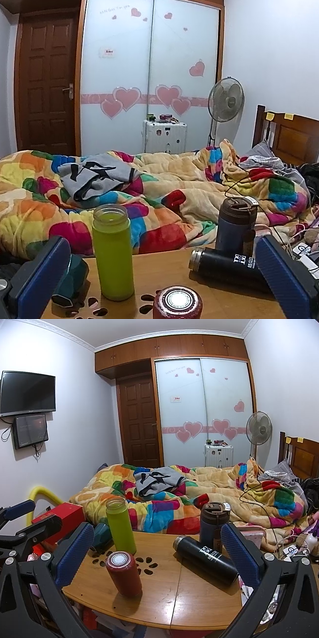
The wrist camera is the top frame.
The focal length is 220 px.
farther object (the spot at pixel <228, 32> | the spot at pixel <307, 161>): the spot at pixel <228, 32>
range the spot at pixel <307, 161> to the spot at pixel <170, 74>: 1.59 m
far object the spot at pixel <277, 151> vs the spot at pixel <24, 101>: the spot at pixel <24, 101>
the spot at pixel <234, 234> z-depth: 0.42 m
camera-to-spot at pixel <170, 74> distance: 2.25 m
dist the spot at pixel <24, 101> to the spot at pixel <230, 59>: 2.50 m
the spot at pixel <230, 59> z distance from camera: 2.17 m
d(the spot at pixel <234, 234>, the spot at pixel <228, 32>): 2.40 m
